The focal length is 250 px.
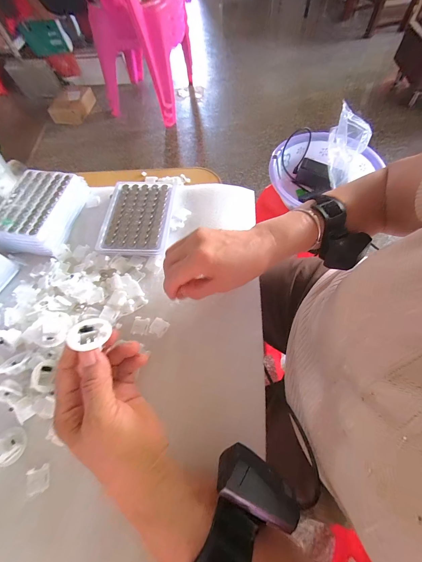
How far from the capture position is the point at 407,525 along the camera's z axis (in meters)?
0.143

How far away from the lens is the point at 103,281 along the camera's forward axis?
35.5cm

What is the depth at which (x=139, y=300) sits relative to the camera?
33.7 centimetres

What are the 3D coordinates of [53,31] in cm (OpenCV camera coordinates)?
(-106.4, -171.8, 175.8)

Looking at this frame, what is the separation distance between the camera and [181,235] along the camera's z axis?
0.380 metres

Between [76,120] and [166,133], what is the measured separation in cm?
60.6

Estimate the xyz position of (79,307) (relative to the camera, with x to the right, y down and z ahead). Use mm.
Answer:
(-164, 31, 337)

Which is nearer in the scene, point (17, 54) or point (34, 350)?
point (34, 350)

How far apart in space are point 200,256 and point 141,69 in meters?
2.381

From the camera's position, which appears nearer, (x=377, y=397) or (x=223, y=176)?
(x=377, y=397)

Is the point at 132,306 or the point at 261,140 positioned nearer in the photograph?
the point at 132,306

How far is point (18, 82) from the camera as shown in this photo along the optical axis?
1915mm

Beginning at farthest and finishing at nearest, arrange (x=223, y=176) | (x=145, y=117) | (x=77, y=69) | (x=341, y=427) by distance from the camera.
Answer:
1. (x=77, y=69)
2. (x=145, y=117)
3. (x=223, y=176)
4. (x=341, y=427)

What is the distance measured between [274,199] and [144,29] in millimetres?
1327

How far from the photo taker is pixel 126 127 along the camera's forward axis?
170.3cm

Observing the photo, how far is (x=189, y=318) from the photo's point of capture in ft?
1.080

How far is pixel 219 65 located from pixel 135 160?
1.433m

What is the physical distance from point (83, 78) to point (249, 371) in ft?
8.832

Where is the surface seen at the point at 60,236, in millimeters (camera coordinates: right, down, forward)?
(-211, -66, 376)

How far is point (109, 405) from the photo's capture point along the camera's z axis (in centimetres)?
20.6

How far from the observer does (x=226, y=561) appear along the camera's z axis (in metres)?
0.182

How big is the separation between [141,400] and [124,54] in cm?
241.2

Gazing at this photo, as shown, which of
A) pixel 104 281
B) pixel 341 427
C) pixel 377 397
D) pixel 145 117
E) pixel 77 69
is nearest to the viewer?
pixel 377 397
